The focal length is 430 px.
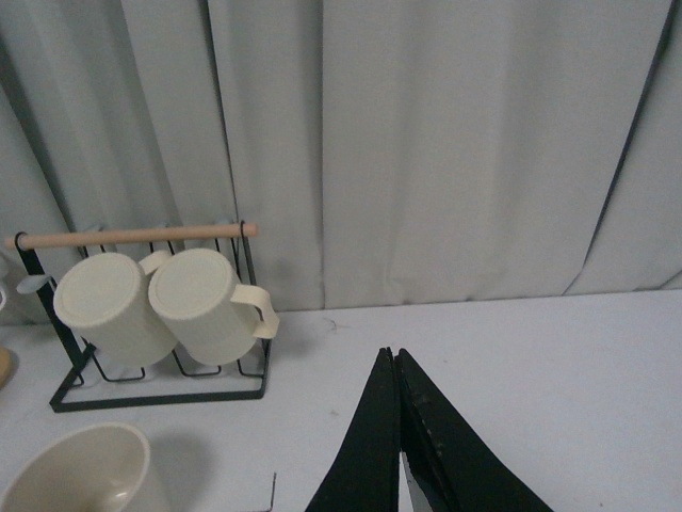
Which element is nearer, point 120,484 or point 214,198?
point 120,484

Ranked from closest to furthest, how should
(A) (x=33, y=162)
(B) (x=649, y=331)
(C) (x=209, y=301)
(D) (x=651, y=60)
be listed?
(C) (x=209, y=301) → (D) (x=651, y=60) → (A) (x=33, y=162) → (B) (x=649, y=331)

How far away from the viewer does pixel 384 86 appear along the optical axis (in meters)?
0.40

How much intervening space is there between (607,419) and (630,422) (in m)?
0.02

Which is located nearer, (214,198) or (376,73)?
(376,73)

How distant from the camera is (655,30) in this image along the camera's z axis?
378mm

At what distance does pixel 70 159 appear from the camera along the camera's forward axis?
0.44 metres

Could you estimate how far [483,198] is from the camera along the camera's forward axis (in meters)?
0.48

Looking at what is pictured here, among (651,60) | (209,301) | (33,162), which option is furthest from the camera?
(33,162)

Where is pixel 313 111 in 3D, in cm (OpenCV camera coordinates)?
(-2.7, -14.8, 41.9)

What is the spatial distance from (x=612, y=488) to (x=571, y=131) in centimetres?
33.7

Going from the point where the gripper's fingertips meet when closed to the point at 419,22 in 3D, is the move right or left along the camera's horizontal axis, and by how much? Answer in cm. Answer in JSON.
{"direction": "right", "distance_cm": 6.2}

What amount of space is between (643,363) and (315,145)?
45.0 centimetres

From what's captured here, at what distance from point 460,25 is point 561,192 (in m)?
0.22

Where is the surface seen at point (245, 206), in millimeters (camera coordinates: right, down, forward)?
(-106, -60, 468)

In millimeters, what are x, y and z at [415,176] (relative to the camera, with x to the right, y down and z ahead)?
(80, -92, 464)

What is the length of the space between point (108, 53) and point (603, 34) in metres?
0.45

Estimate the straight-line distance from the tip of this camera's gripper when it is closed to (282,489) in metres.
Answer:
0.33

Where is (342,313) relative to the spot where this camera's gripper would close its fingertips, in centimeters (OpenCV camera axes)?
(-0.6, 4.9, 48.8)

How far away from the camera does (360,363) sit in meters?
0.50

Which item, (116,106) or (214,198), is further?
(214,198)

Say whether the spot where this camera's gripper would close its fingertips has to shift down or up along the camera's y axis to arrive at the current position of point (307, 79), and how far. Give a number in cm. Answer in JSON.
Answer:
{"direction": "up", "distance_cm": 19.4}

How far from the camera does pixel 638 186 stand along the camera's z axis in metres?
0.47

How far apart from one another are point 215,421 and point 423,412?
411 millimetres

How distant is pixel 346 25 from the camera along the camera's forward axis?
0.37 meters

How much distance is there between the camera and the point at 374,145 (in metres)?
0.43

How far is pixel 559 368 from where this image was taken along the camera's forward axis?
48.6cm
